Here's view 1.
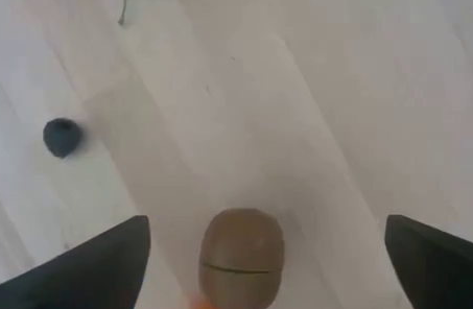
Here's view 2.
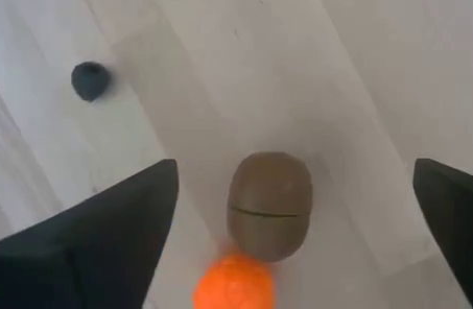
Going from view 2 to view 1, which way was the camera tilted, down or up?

up

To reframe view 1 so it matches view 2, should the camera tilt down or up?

down

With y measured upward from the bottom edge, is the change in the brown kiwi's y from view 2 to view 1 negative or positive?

negative

